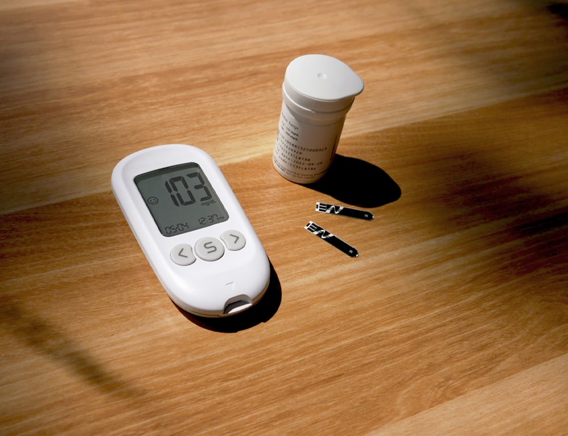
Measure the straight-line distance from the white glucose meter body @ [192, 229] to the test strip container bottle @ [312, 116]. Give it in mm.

69 millimeters.

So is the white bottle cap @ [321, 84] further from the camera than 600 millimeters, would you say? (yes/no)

No.

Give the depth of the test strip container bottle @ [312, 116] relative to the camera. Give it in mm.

338 millimeters.

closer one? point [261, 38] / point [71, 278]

Point [71, 278].

